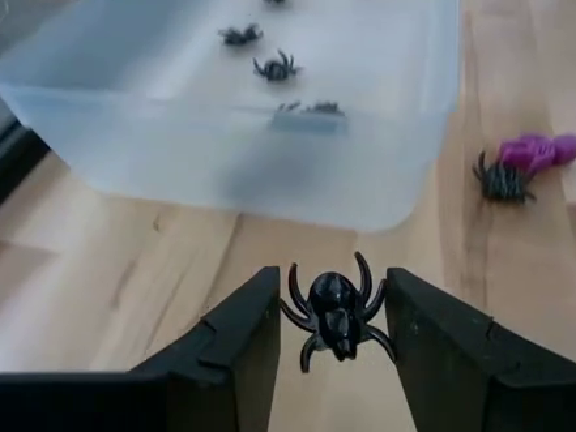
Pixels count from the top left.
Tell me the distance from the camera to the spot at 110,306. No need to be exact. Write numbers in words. Eighteen centimetres
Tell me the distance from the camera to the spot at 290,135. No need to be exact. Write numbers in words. Fifteen centimetres
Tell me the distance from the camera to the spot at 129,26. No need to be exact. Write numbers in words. Twenty-five centimetres
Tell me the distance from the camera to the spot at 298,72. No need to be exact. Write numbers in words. Twenty-six centimetres
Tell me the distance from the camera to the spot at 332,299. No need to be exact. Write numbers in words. Eleven centimetres
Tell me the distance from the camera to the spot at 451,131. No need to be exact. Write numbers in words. Twenty-two centimetres
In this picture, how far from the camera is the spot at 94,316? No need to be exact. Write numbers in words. Seventeen centimetres
